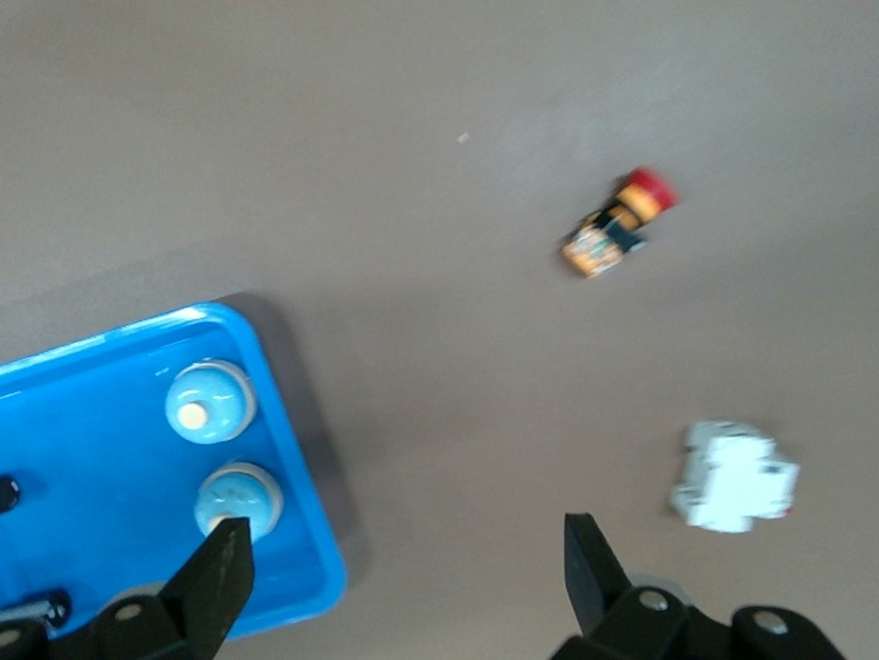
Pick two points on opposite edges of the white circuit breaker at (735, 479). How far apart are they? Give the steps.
True size: about 8.4 cm
Edges: (723, 532), (749, 426)
Size in the image = sqrt((749 - 723)^2 + (532 - 426)^2) = 109 px
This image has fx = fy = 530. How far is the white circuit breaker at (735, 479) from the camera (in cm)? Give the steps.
Depth = focal length * true size / size in the image = 530 * 8.4 / 109 = 40.8 cm
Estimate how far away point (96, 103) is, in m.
0.38
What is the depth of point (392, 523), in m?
0.44
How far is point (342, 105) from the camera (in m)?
0.38
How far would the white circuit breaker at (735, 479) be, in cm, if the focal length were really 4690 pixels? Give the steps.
Depth = focal length * true size / size in the image = 4690 * 8.4 / 109 = 361.4 cm
